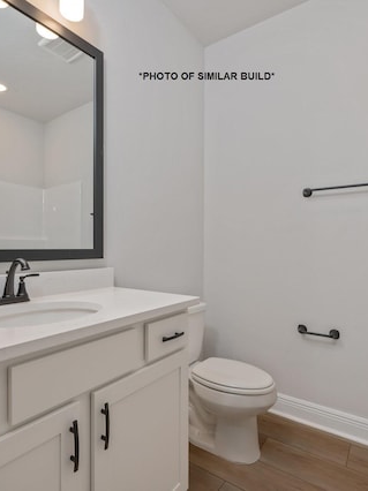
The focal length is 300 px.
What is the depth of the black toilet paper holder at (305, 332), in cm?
165.8
